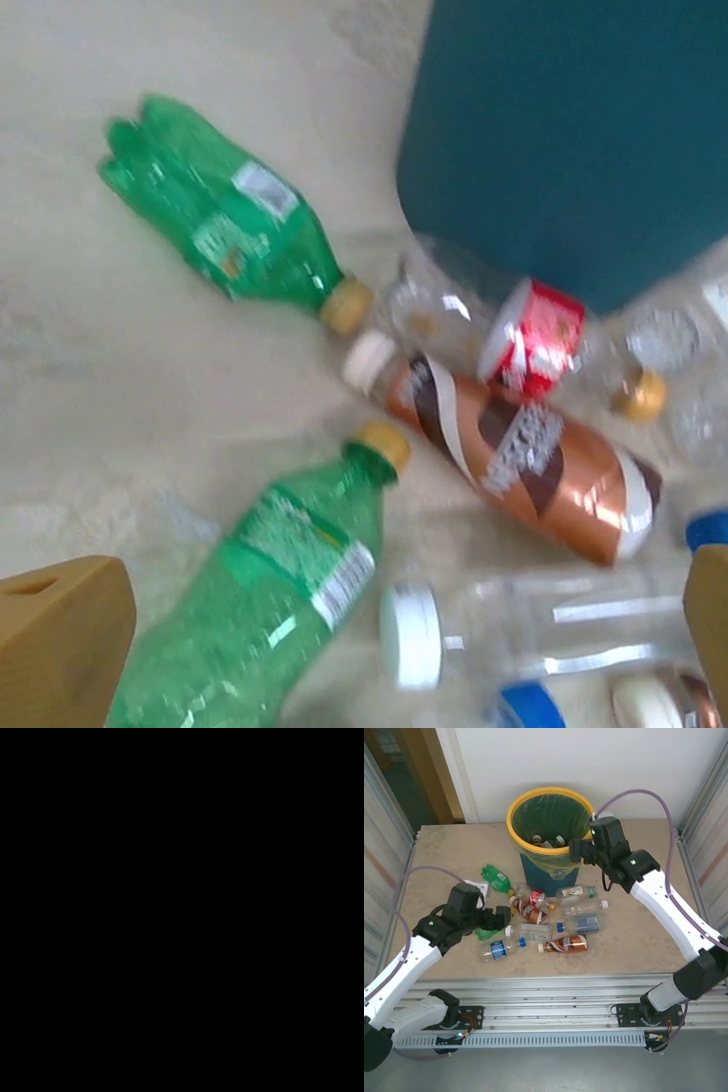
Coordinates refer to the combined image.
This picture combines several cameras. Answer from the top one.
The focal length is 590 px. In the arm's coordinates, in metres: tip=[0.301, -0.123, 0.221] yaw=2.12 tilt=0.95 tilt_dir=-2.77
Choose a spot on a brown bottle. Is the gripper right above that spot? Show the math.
Brown bottle: pixel (534, 463)
Where the gripper would land: (305, 623)
Offset right in the picture: about 0.099 m
Offset up in the picture: about 0.070 m
Picture right, in the arm's axes = (cos(yaw), sin(yaw)) = (cos(2.12), sin(2.12)) = (-0.522, 0.853)
Picture up, in the arm's axes = (-sin(yaw), cos(yaw)) = (-0.853, -0.522)
Move = offset right * picture right + offset up * picture up = 0.099 * (-0.522, 0.853) + 0.070 * (-0.853, -0.522) = (-0.111, 0.048) m
Goal = tip + move = (0.301, -0.123) + (-0.111, 0.048) = (0.190, -0.075) m
Distance to move = sqrt((-0.111)^2 + 0.048^2) = 0.121 m
Lined up (within 0.02 m)? 0.121 >= 0.02, so no
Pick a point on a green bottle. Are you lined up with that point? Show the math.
Green bottle: pixel (261, 599)
Where the gripper would land: (305, 623)
Offset right in the picture: about -0.016 m
Offset up in the picture: about 0.008 m
Picture right, in the arm's axes = (cos(yaw), sin(yaw)) = (cos(2.12), sin(2.12)) = (-0.522, 0.853)
Picture up, in the arm's axes = (-sin(yaw), cos(yaw)) = (-0.853, -0.522)
Move = offset right * picture right + offset up * picture up = -0.016 * (-0.522, 0.853) + 0.008 * (-0.853, -0.522) = (0.002, -0.018) m
Goal = tip + move = (0.301, -0.123) + (0.002, -0.018) = (0.303, -0.141) m
Distance to move = sqrt(0.002^2 + (-0.018)^2) = 0.018 m
Lined up (within 0.02 m)? 0.018 < 0.02, so yes
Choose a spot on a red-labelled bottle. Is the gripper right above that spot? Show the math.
Red-labelled bottle: pixel (534, 336)
Where the gripper would land: (305, 623)
Offset right in the picture: about 0.101 m
Offset up in the picture: about 0.133 m
Picture right, in the arm's axes = (cos(yaw), sin(yaw)) = (cos(2.12), sin(2.12)) = (-0.522, 0.853)
Picture up, in the arm's axes = (-sin(yaw), cos(yaw)) = (-0.853, -0.522)
Move = offset right * picture right + offset up * picture up = 0.101 * (-0.522, 0.853) + 0.133 * (-0.853, -0.522) = (-0.166, 0.017) m
Goal = tip + move = (0.301, -0.123) + (-0.166, 0.017) = (0.135, -0.106) m
Distance to move = sqrt((-0.166)^2 + 0.017^2) = 0.167 m
Lined up (within 0.02 m)? 0.167 >= 0.02, so no
